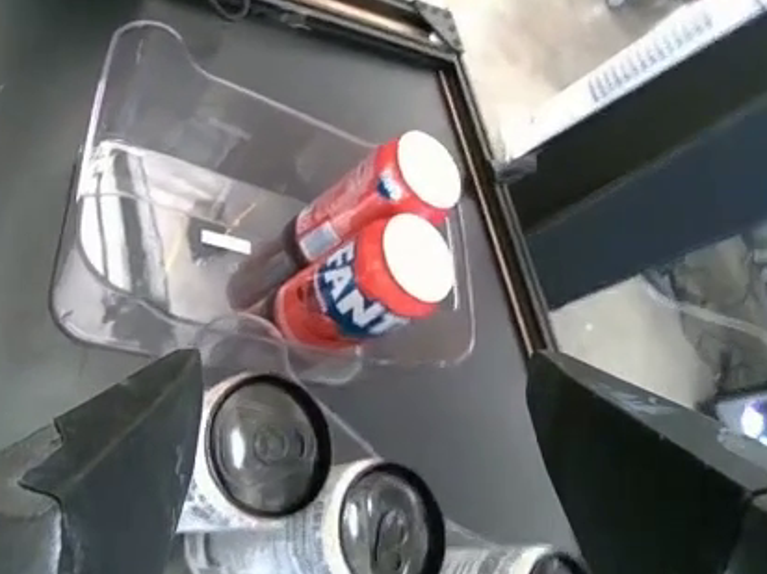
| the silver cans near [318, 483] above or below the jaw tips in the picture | Below. |
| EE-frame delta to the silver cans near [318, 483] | 0.01 meters left, then 0.10 meters down, then 0.09 meters forward. |
